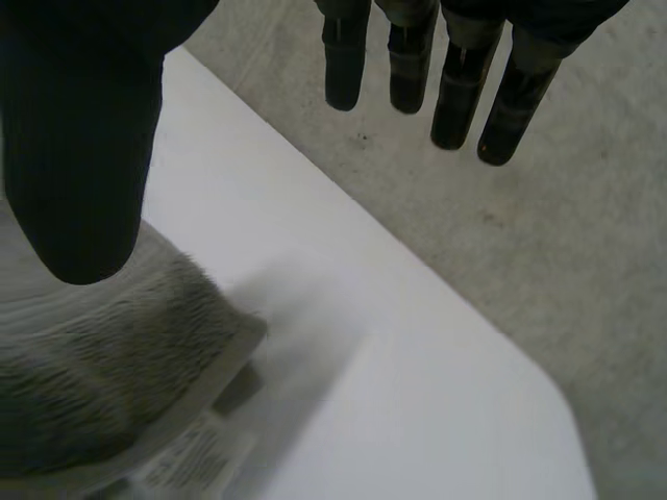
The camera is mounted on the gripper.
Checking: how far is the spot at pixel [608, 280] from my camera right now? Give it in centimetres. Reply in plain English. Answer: The spot at pixel [608, 280] appears at a camera distance of 51.4 centimetres.
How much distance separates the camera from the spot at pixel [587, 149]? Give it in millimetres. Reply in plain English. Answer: The range from the camera to the spot at pixel [587, 149] is 488 millimetres.
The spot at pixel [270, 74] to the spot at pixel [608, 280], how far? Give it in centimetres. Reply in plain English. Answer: The Euclidean distance from the spot at pixel [270, 74] to the spot at pixel [608, 280] measures 54.1 centimetres.
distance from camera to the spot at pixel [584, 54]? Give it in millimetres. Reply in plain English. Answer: The spot at pixel [584, 54] appears at a camera distance of 466 millimetres.
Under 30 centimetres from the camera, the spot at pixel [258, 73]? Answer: No.
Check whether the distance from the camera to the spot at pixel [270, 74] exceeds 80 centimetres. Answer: No.
